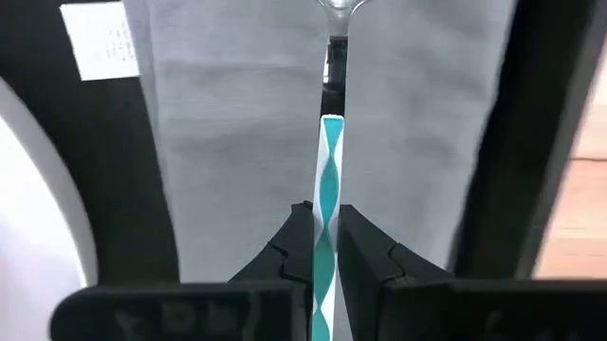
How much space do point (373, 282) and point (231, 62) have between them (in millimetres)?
84

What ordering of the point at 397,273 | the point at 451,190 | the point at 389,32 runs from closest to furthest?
the point at 397,273 → the point at 389,32 → the point at 451,190

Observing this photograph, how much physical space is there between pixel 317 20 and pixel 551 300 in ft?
0.312

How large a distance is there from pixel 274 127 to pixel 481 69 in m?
0.077

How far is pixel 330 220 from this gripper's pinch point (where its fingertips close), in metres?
0.009

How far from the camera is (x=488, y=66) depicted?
110 mm

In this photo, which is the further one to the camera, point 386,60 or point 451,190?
point 451,190

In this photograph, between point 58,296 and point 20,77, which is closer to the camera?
point 20,77

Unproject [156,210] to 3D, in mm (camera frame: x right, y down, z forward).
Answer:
(-64, 17, 136)

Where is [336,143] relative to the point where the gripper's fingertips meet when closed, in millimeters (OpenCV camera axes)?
(1, -28, -7)

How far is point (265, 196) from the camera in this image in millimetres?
126

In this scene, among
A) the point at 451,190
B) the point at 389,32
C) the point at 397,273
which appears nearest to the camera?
the point at 397,273

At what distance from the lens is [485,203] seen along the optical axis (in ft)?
0.430

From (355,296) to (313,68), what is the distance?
0.243 feet

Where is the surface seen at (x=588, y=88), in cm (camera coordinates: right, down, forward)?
(10.4, -3.0, 11.0)

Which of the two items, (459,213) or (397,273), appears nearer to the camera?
(397,273)

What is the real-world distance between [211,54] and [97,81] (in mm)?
47

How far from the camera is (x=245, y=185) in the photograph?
124 millimetres

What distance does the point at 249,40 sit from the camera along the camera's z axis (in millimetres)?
103

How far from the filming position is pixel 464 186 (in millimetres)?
128

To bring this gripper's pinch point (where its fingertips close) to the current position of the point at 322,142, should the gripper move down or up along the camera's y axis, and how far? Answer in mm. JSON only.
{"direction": "up", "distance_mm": 28}

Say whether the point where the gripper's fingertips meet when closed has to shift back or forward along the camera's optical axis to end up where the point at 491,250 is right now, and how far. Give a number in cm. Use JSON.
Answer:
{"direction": "forward", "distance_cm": 2.7}

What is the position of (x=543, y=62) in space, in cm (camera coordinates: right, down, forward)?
(8.5, -3.8, 10.8)

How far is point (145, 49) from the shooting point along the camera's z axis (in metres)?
0.106

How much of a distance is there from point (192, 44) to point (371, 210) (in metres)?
0.092

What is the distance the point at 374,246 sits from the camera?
74mm

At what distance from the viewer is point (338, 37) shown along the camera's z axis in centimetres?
10.0
